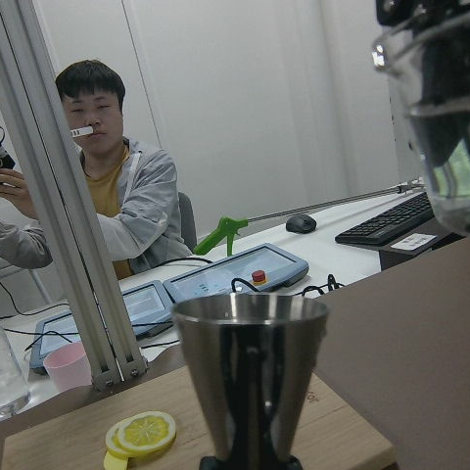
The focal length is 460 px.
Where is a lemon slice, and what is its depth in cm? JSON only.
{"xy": [145, 433], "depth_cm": 44.1}
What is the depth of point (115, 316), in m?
0.560
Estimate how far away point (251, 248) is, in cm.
118.8
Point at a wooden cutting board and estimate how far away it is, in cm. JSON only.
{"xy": [335, 440], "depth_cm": 39.1}
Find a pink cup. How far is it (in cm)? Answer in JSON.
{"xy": [67, 364], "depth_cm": 71.7}
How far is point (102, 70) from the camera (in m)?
1.248
